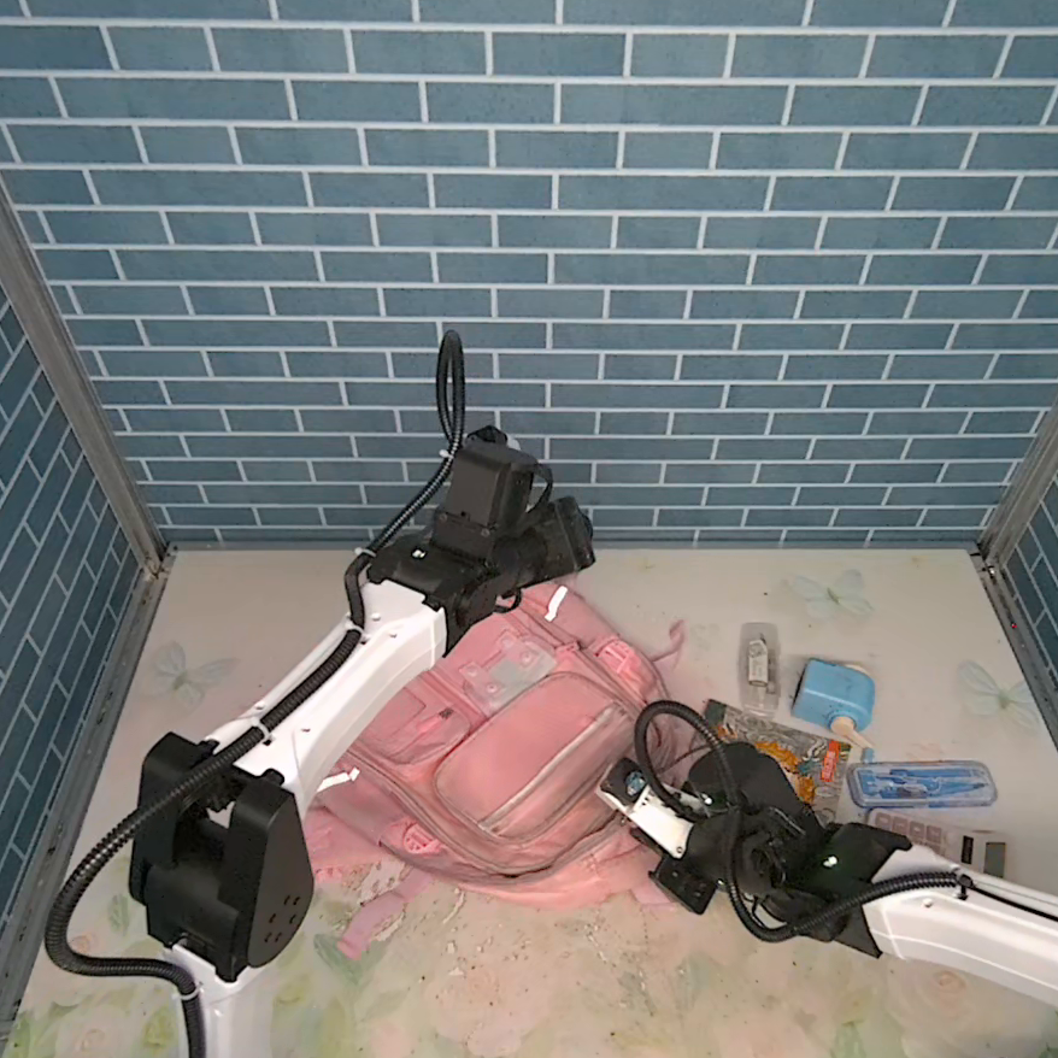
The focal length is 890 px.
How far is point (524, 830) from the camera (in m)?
0.880
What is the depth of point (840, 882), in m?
0.607
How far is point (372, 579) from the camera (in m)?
0.629
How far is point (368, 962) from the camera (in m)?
0.873
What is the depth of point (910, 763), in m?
1.017
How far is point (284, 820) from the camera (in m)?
0.490
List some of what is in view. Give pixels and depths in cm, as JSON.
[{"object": "blue geometry set case", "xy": [882, 785], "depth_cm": 99.1}, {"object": "blue pencil sharpener", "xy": [827, 691], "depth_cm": 102.5}, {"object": "clear plastic eraser case", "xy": [762, 642], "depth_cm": 111.6}]
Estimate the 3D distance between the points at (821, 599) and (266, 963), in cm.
88.1
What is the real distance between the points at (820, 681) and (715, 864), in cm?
39.0
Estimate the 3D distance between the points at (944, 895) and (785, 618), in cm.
63.3
